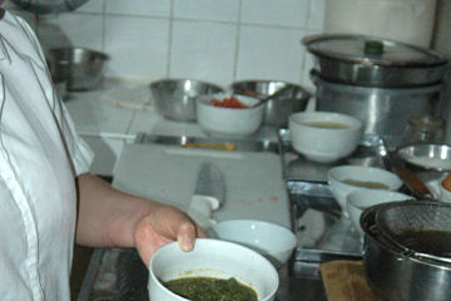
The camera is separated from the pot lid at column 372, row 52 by 2.3 m.
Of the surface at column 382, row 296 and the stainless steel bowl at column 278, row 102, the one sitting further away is the stainless steel bowl at column 278, row 102.
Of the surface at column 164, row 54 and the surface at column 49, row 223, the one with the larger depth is the surface at column 164, row 54.
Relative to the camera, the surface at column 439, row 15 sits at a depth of 2.5 m.
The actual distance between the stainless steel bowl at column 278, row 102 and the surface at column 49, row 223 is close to 1.1 m.
